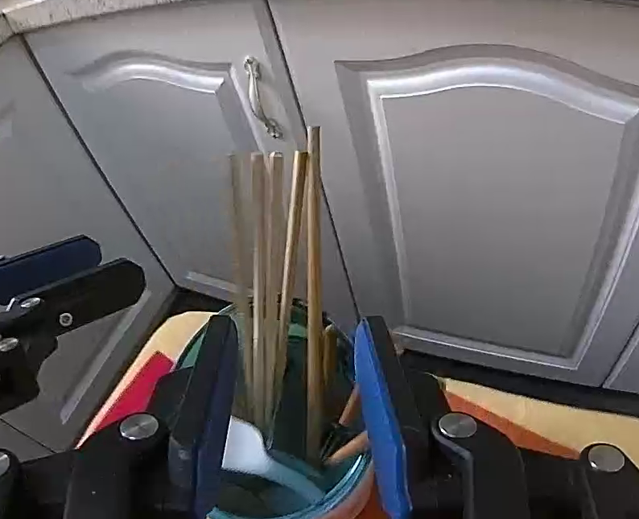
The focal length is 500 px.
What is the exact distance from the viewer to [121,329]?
977 millimetres

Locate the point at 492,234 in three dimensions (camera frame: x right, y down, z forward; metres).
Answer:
(0.207, -0.027, 0.570)

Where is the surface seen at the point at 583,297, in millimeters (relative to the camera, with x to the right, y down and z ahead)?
(349, 57, 592)

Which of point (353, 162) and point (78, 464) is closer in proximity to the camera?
point (78, 464)

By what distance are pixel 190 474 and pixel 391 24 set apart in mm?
419

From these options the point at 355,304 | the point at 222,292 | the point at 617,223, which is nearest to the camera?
the point at 617,223

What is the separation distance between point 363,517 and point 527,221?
369 millimetres

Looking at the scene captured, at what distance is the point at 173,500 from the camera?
0.234ft

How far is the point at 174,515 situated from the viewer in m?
0.070

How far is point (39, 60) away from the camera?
64.2cm

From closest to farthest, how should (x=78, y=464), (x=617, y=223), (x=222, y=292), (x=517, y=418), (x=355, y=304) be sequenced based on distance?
1. (x=78, y=464)
2. (x=517, y=418)
3. (x=617, y=223)
4. (x=355, y=304)
5. (x=222, y=292)

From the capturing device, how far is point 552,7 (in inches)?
12.86

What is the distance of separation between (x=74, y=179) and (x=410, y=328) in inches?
25.12

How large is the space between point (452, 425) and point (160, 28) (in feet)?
1.817

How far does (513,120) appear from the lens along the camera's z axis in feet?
1.424

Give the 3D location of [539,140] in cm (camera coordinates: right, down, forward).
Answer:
(21.5, -11.0, 43.8)

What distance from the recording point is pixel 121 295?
0.591 ft

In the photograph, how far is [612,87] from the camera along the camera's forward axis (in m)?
0.360

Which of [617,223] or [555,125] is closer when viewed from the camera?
[555,125]

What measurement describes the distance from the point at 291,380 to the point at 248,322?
48mm

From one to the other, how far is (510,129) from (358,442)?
0.334 metres

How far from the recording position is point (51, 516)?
67 millimetres
